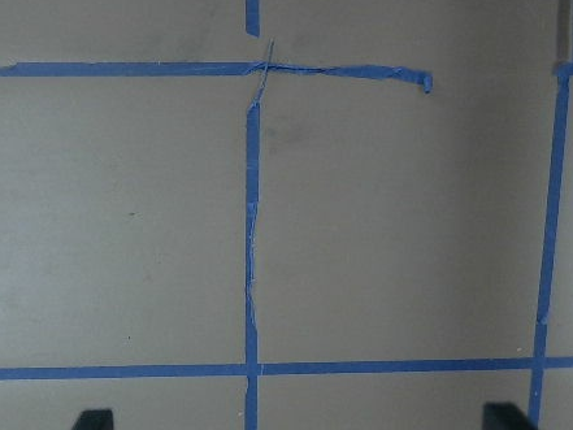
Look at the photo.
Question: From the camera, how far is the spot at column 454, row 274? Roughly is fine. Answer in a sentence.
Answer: The distance from the camera to the spot at column 454, row 274 comes out to 0.50 meters.

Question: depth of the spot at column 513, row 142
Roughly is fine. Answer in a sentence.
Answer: The camera depth at the spot at column 513, row 142 is 0.48 meters.

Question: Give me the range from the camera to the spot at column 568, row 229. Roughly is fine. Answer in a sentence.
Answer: In camera coordinates, the spot at column 568, row 229 has a depth of 0.50 meters.

